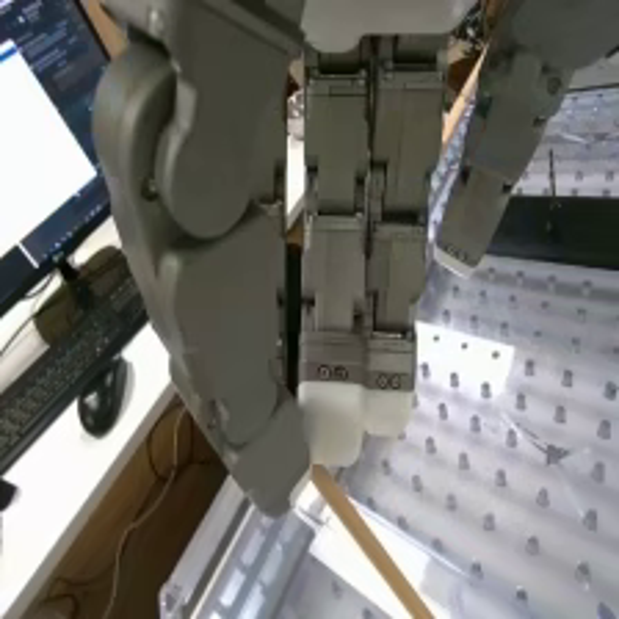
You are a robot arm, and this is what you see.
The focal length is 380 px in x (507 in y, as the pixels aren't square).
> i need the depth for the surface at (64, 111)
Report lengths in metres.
The depth is 0.733 m.
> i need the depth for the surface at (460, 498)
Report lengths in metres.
The depth is 0.260 m.
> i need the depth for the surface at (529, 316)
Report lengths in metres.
The depth is 0.319 m.
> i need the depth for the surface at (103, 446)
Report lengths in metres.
The depth is 0.520 m.
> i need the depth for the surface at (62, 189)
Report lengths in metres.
The depth is 0.743 m.
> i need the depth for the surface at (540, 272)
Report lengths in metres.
The depth is 0.340 m.
